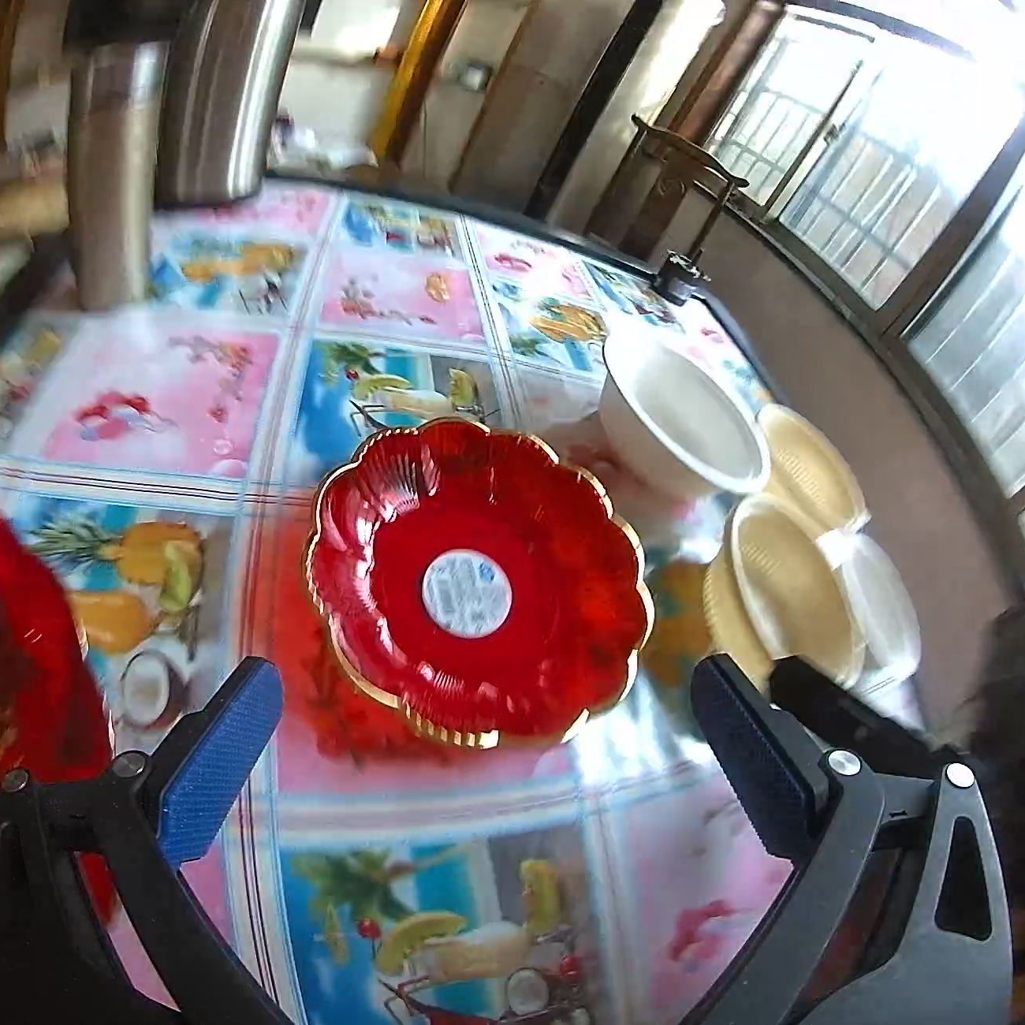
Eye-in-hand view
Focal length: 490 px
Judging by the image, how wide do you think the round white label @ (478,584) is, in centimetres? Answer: 4.7 centimetres
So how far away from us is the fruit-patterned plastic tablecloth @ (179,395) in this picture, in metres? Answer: 0.246 metres
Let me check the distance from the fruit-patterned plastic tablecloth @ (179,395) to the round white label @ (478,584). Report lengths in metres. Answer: 0.211 metres
